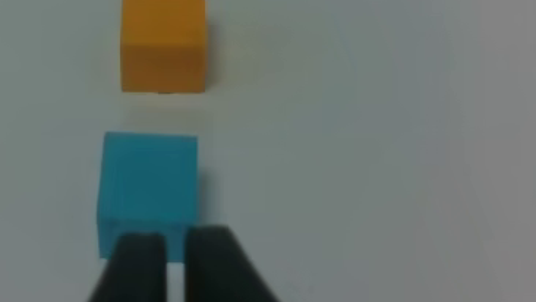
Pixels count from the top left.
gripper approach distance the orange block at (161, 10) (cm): 30
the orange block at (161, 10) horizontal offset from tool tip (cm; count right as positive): +2
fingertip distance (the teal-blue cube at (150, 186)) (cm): 25
